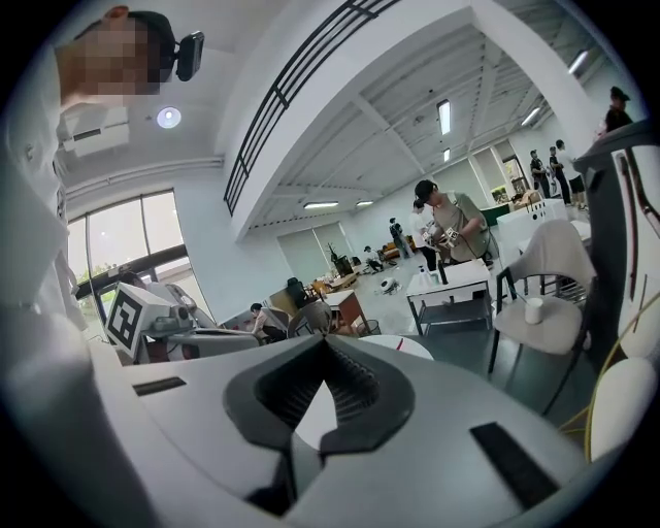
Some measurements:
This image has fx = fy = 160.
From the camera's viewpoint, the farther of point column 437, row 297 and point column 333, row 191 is point column 333, row 191.
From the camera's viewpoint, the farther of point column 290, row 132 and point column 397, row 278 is point column 397, row 278.
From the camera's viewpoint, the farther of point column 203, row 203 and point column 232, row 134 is point column 203, row 203.
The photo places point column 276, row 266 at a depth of 14.0 ft.
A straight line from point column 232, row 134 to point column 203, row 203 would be 6.1 ft long.
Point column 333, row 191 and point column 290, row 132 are 8.1 ft apart.
